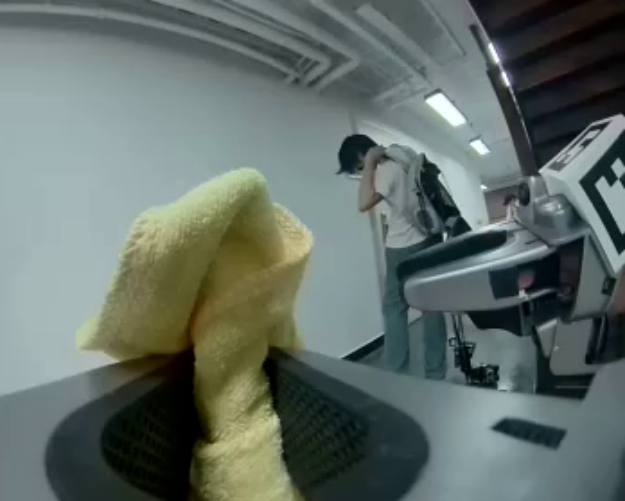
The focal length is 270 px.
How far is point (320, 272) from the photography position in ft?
6.50

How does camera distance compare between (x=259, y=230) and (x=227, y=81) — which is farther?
(x=227, y=81)

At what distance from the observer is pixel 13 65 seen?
0.60m

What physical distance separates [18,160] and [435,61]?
3220mm

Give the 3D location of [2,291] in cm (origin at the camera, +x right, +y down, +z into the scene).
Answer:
(-121.2, 22.2, 64.5)

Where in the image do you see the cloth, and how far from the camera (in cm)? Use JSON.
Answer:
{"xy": [216, 351], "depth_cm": 9.4}

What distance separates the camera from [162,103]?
1.21 metres

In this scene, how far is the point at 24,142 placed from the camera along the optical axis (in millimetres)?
700

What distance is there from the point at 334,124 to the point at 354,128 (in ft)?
1.04

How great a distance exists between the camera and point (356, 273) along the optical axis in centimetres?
228.2

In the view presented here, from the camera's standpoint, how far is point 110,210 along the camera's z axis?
100.5 centimetres

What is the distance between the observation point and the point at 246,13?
1.23 m

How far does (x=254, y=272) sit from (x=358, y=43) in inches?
96.39

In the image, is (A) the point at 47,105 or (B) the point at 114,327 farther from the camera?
(A) the point at 47,105

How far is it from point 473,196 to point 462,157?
2.867 feet

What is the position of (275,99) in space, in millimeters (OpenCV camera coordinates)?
(-231, -1131, 1845)

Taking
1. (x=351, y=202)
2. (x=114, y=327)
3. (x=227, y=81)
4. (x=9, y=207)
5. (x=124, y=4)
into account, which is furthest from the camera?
(x=351, y=202)

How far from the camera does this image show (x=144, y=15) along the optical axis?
3.225 feet
